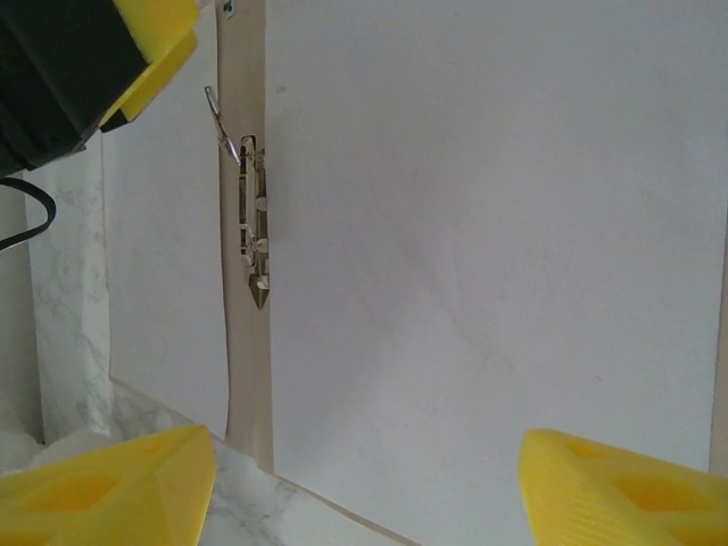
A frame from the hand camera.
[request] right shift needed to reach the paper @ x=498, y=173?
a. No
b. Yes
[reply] b
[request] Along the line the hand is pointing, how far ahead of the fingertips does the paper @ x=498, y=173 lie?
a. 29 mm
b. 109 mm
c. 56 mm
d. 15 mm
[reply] b
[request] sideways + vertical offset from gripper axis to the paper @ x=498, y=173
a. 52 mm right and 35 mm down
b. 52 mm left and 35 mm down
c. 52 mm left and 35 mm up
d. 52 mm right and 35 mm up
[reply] d
